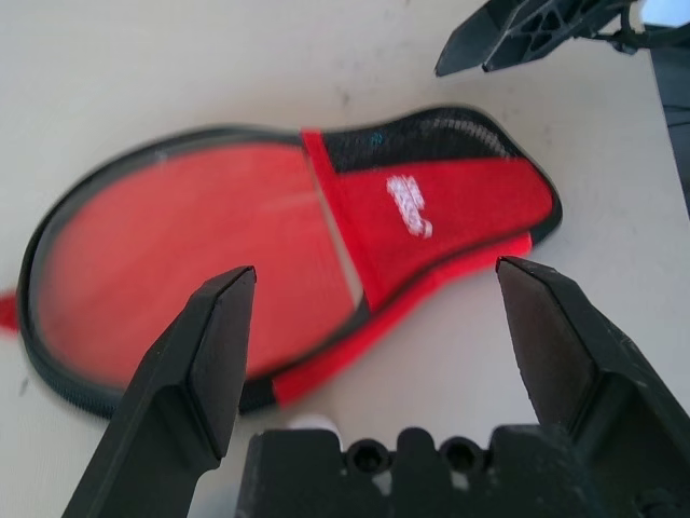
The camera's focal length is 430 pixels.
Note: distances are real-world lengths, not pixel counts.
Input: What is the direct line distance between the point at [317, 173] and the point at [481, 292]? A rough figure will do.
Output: approx. 115 mm
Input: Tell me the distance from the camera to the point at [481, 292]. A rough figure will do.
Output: approx. 224 mm
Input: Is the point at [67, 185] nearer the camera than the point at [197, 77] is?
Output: yep
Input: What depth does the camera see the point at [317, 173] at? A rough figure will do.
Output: approx. 252 mm
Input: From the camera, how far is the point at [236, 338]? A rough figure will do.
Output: approx. 104 mm
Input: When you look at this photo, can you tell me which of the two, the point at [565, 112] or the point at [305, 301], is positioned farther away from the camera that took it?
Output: the point at [565, 112]
